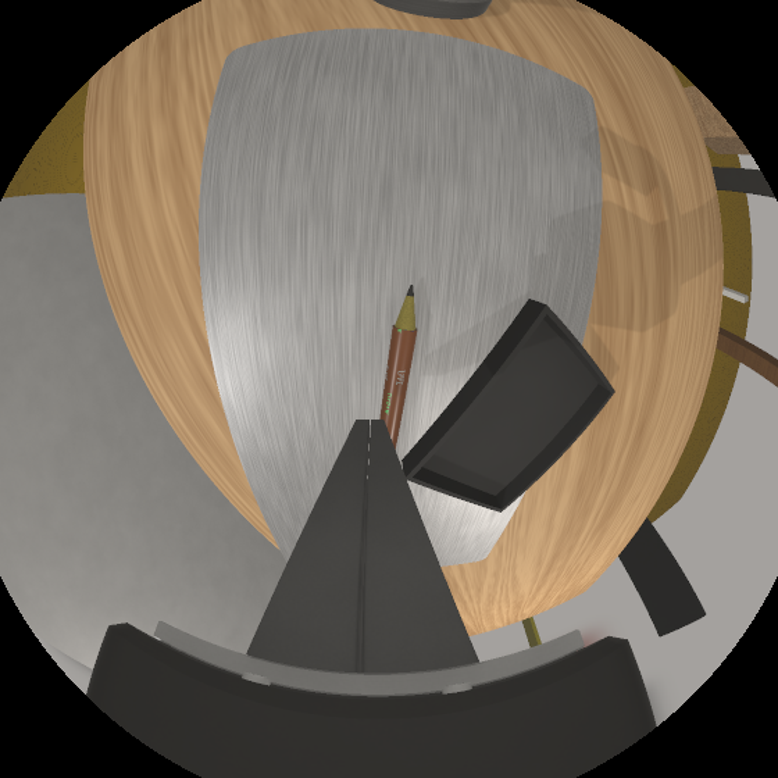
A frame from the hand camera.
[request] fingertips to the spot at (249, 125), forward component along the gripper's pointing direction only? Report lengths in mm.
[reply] ~29 millimetres
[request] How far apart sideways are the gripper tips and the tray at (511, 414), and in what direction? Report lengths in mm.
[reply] 99 millimetres right
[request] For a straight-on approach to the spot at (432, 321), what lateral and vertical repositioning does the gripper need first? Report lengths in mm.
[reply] 35 millimetres right and 46 millimetres up
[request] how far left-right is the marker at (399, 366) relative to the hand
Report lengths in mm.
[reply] 16 millimetres right
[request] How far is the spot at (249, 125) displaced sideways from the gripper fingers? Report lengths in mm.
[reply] 69 millimetres left
